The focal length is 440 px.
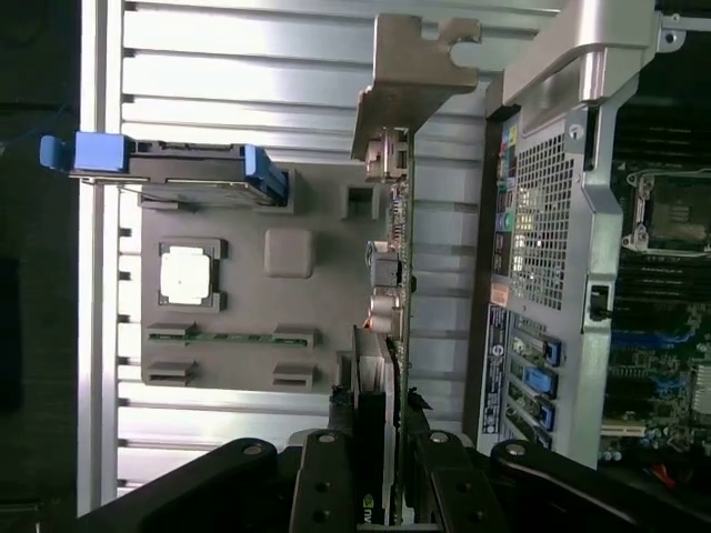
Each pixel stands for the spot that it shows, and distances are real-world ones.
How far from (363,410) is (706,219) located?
0.414 meters

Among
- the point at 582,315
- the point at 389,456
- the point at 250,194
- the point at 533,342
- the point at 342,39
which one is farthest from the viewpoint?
the point at 342,39

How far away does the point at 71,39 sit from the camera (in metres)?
1.147

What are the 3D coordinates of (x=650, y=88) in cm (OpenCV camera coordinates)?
(23.6, -14.6, 34.5)

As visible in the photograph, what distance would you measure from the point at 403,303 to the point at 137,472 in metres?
0.403

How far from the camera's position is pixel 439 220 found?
0.400 m

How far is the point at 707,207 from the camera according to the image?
384mm

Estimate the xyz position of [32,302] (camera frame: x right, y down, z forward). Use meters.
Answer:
(-0.917, 0.088, 1.233)

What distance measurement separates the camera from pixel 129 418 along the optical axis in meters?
0.411

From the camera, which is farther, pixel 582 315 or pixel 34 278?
pixel 34 278

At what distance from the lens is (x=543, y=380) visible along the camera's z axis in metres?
0.273

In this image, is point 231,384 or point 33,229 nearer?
point 231,384

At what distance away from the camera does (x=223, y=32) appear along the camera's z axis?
0.386 metres

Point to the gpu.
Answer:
(391, 289)

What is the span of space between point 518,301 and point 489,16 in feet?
0.845

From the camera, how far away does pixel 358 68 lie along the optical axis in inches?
15.33

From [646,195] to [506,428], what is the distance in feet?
0.783

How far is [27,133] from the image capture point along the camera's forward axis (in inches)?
46.26
